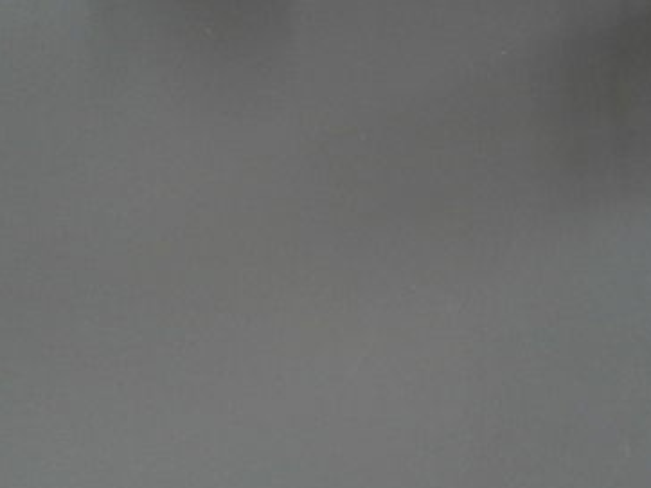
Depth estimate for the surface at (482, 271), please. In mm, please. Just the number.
419
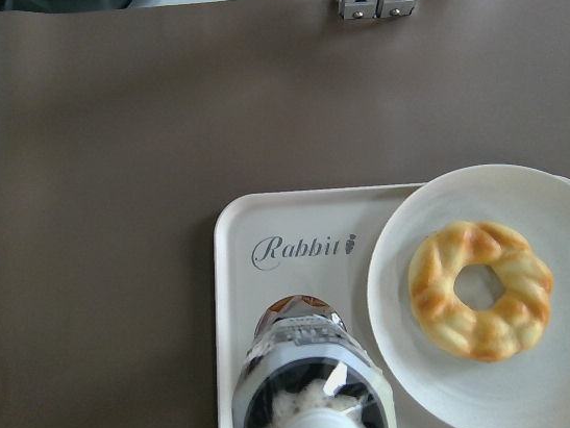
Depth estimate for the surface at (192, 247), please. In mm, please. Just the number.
408
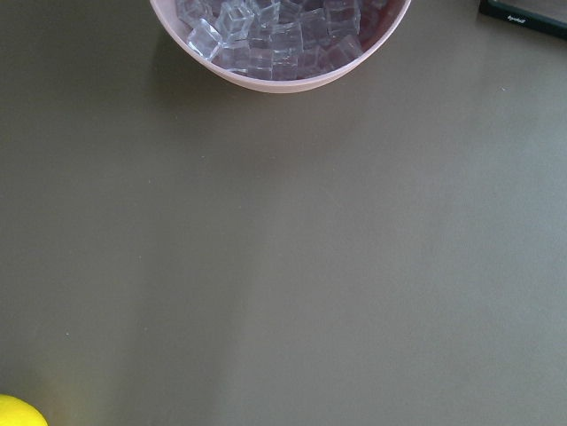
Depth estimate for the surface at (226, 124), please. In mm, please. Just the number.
381
